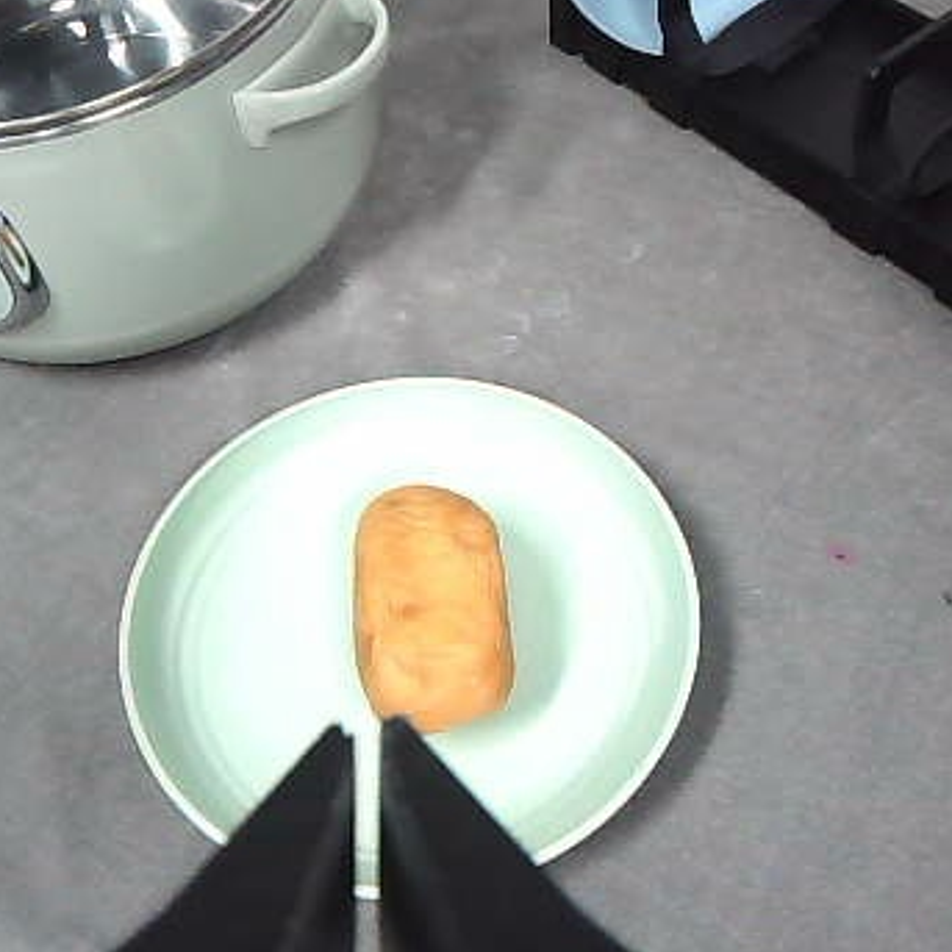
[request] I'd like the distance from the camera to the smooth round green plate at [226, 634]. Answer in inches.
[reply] approx. 17.9in
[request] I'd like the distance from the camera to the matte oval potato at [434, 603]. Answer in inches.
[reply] approx. 15.7in
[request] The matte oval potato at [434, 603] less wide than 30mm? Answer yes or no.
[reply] no
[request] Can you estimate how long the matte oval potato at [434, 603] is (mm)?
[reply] approx. 87mm
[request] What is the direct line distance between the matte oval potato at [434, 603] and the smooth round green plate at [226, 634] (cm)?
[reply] approx. 9.4cm
